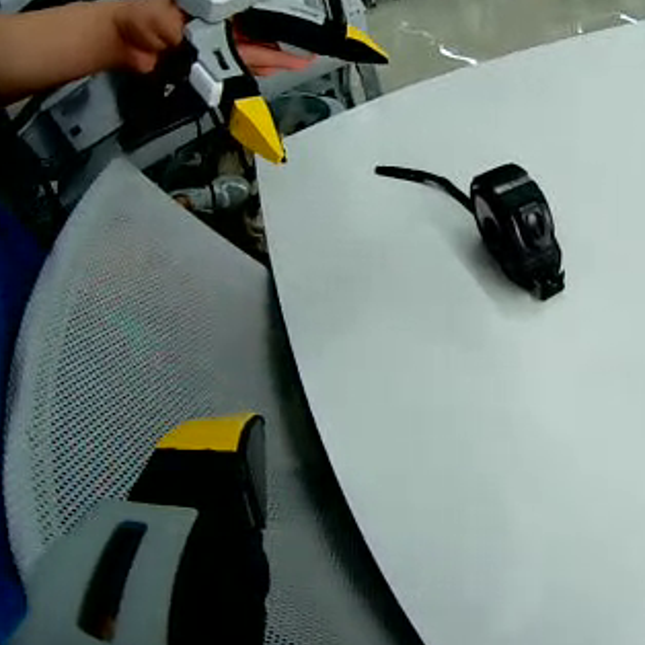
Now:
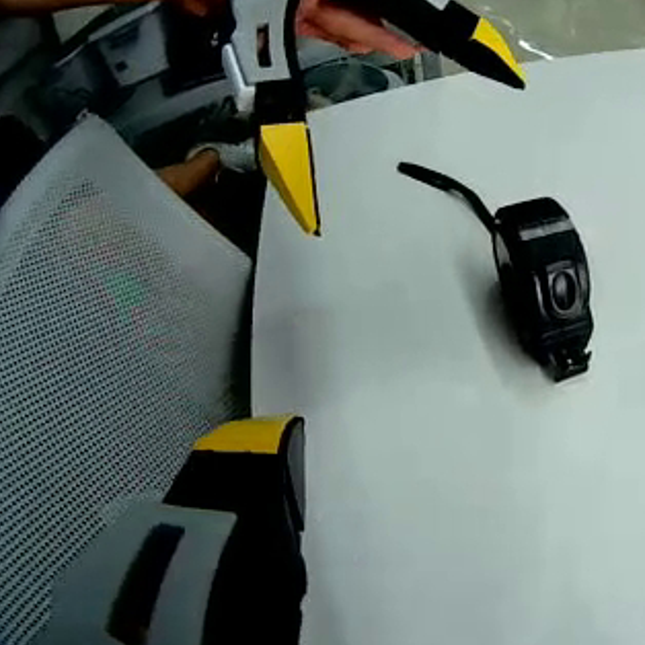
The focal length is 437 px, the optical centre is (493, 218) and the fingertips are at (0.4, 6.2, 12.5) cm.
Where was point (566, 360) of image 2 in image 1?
[546, 281]
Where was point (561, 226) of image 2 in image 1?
[524, 180]
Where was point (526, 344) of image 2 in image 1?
[513, 274]
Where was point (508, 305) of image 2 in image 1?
[492, 252]
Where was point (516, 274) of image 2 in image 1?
[497, 222]
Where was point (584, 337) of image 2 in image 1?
[556, 262]
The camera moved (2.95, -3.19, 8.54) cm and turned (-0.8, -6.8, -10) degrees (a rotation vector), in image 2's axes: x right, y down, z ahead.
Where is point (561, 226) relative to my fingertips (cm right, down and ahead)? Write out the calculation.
Match in image 1: (524, 180)
Lens distortion: small
With the camera's turn undone = (524, 180) rotated by (0.8, 6.8, 10) degrees = (583, 184)
Parallax in y = 184 − 226 = -42 px
Pixels from centre = 184 − 218 = -34 px
Depth = (focal length × move down − pixels from centre × move ahead) ÷ parallax = (437 × (-3.19) − (-34) × 8.54) ÷ (-42) = (-1394.03 − (-290.36)) ÷ (-42) = -1103.67 ÷ (-42) = 26.3 cm
Right of the camera = (x − centre x) × depth ÷ focal length = (561 − 493) × 26.3 ÷ 437 = 4.1 cm
Down from the camera = (y − centre y) × depth ÷ focal length = (226 − 218) × 26.3 ÷ 437 = 0.5 cm
From the fingertips = (right, down, depth) − fingertips = (4.1, 0.5, 26.3) − (0.4, 6.2, 12.5) = (3.7, -5.7, 13.8) cm
Between the fingers? no
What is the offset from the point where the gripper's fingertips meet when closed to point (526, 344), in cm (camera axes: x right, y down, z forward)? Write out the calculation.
Match in image 1: (513, 274)
Lens distortion: small
With the camera's turn undone = (513, 274) rotated by (0.8, 6.8, 10) degrees = (555, 276)
Parallax in y = 276 − 344 = -68 px
Pixels from centre = 276 − 218 = 58 px
Depth = (focal length × move down − pixels from centre × move ahead) ÷ parallax = (437 × (-3.19) − 58 × 8.54) ÷ (-68) = (-1394.03 − 495.32) ÷ (-68) = -1889.35 ÷ (-68) = 27.8 cm
Right of the camera ≈ 2.2 cm
Down from the camera ≈ 8.3 cm
From the fingertips = (right, down, depth) − fingertips = (2.2, 8.3, 27.8) − (0.4, 6.2, 12.5) = (1.8, 2.1, 15.3) cm
Between the fingers? no
